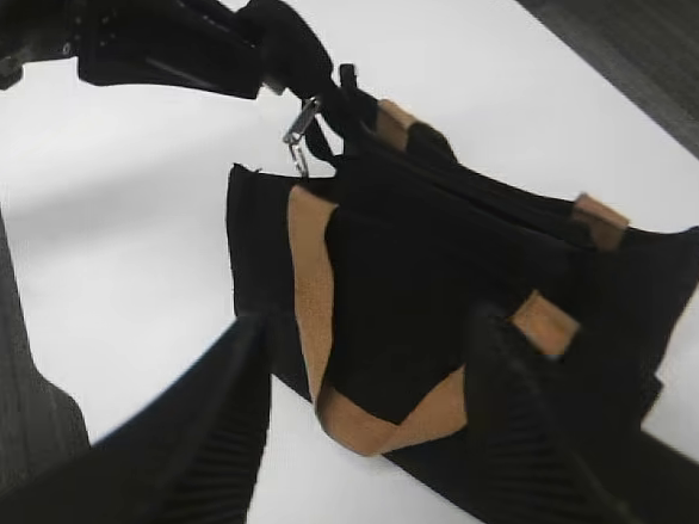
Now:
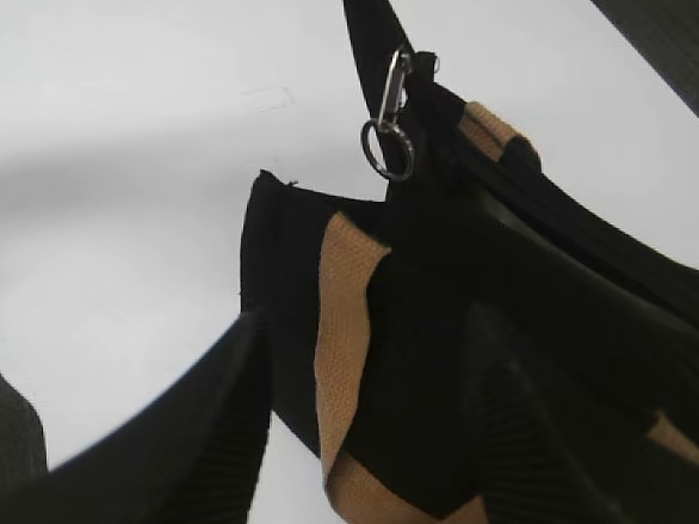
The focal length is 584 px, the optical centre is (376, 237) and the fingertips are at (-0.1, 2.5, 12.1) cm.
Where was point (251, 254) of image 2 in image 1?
[235, 230]
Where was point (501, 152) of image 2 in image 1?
[406, 136]
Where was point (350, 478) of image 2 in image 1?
[336, 407]
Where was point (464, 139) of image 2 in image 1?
[369, 135]
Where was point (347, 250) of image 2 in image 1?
[306, 210]
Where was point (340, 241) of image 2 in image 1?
[300, 205]
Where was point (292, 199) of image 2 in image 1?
[260, 182]
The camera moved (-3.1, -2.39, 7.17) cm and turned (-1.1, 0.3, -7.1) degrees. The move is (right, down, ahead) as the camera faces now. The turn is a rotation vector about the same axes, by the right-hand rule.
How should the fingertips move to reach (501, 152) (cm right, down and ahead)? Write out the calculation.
Match in image 1: (406, 136)
Lens distortion: small
With the camera's turn undone = (406, 136) rotated by (1.1, -0.3, 7.1) degrees = (416, 129)
Disparity in x = 416 - 501 = -85 px
Pixels from centre = 416 - 376 = 40 px
Depth = (focal length * move right - pixels from centre * move ahead) / disparity = (584 * (-3.1) - 40 * 7.17) / (-85) = (-1810.4 - 286.8) / (-85) = -2097.2 / (-85) = 24.7 cm
Right of the camera = (x - centre x) * depth / focal length = (501 - 376) * 24.7 / 584 = 5.3 cm
Down from the camera = (y - centre y) * depth / focal length = (152 - 237) * 24.7 / 584 = -3.6 cm
Offset = (right, down, depth) - fingertips = (5.3, -3.6, 24.7) - (-0.1, 2.5, 12.1) = (5.4, -6.1, 12.6) cm
Would closing now pinch that exact spot? no
